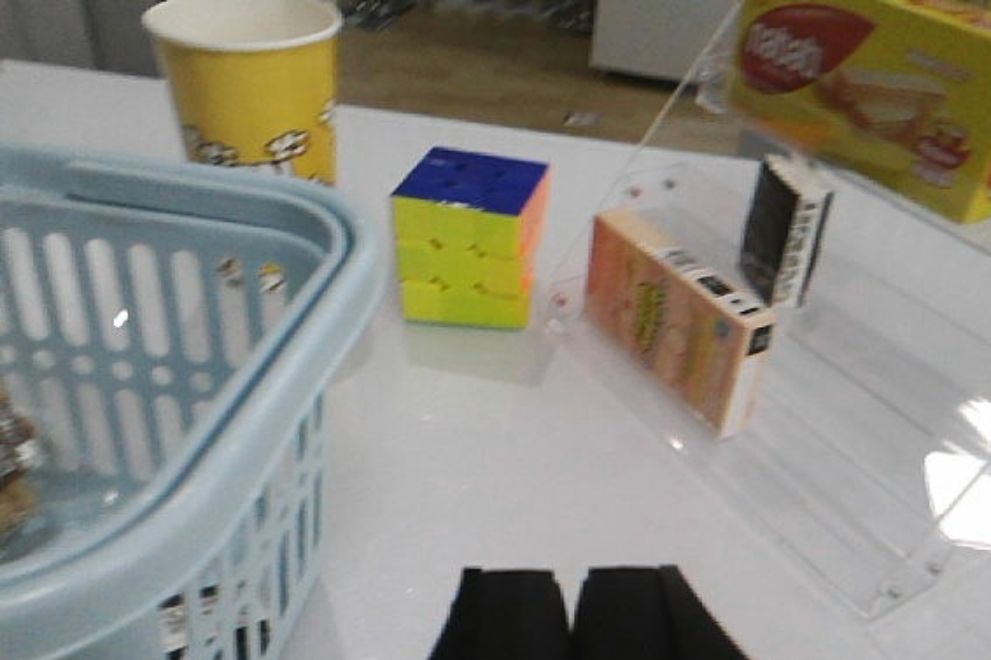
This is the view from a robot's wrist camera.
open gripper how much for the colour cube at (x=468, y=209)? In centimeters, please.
Something like 9.6 cm.
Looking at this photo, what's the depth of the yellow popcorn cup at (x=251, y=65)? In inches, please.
It's 20.3 in away.
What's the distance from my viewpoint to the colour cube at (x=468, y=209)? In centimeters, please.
55.4 cm or so.
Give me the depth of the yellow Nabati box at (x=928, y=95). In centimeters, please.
Roughly 44.2 cm.
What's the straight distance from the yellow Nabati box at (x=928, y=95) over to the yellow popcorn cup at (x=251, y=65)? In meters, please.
About 0.380 m apart.
